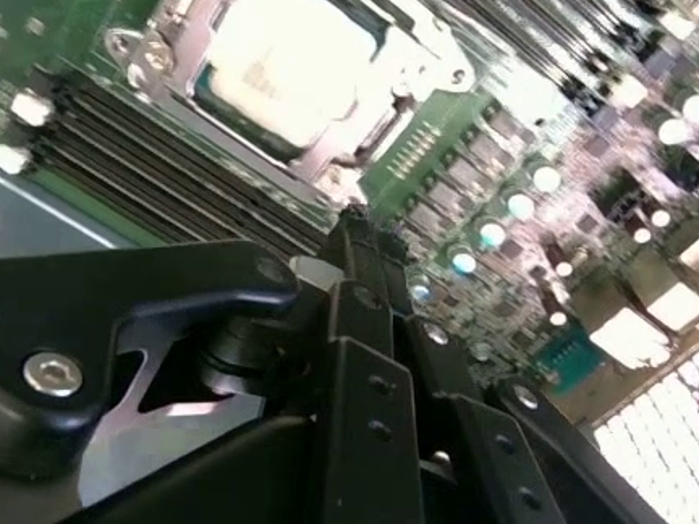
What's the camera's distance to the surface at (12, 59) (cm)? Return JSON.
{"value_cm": 20.8}
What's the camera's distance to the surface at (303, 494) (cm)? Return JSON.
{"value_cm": 7.4}
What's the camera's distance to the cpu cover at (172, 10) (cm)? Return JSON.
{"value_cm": 19.6}
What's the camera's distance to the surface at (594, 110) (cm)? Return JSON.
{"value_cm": 20.1}
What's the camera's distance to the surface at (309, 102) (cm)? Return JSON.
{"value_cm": 20.8}
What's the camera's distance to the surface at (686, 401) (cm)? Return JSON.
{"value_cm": 21.4}
